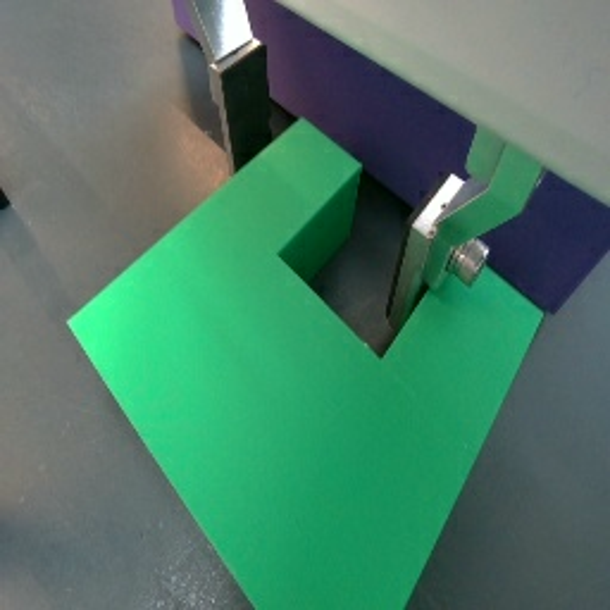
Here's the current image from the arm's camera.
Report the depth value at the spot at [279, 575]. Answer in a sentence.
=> The camera's distance to the spot at [279, 575] comes out to 80 millimeters.
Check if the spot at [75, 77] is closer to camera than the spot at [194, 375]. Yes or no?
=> no
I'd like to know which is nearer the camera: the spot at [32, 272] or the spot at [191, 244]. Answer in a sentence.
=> From the camera's viewpoint, the closer of the spot at [32, 272] and the spot at [191, 244] is the spot at [191, 244].
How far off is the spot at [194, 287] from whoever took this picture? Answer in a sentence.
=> In this image, the depth of the spot at [194, 287] is roughly 111 millimeters.
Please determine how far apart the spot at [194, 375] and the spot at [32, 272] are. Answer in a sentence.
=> The spot at [194, 375] and the spot at [32, 272] are 94 millimeters apart.
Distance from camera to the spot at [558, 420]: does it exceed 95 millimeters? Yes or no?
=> yes
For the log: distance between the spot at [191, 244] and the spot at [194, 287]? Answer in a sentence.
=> A straight line from the spot at [191, 244] to the spot at [194, 287] would be 13 millimeters long.
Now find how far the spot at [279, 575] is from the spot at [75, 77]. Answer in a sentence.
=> Taking depth into account, the spot at [75, 77] and the spot at [279, 575] are 218 millimeters apart.
